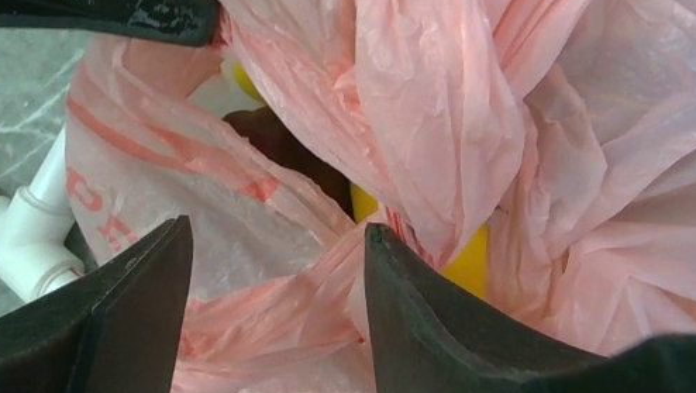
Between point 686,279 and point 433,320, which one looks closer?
point 433,320

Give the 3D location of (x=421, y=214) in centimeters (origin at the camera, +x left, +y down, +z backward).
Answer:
(-1.5, 0.4, -13.3)

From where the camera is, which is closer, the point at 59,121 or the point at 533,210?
the point at 533,210

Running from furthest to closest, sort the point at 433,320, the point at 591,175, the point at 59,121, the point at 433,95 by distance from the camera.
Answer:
the point at 59,121 > the point at 591,175 > the point at 433,95 > the point at 433,320

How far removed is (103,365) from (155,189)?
0.279 ft

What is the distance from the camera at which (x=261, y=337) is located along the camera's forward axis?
0.161 m

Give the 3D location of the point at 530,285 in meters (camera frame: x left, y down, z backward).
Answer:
(-0.047, 0.023, -0.166)

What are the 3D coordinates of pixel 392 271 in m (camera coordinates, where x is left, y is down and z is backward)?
(-0.008, 0.013, -0.110)

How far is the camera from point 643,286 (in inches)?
6.42

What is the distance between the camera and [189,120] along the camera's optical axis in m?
0.159

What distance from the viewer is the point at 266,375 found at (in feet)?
0.549

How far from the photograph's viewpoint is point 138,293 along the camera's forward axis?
0.101 meters

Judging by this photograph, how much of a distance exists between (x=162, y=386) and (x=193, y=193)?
0.059 metres

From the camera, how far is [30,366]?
0.205 ft

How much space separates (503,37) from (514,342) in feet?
0.259

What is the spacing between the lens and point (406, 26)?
121mm

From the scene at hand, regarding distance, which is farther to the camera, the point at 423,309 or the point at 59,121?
the point at 59,121

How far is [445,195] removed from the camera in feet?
0.426

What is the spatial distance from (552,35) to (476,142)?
3.1 centimetres

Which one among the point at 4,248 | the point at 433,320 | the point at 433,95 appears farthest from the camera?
the point at 4,248

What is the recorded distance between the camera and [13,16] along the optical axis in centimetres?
12.1

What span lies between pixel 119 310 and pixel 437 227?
70 millimetres
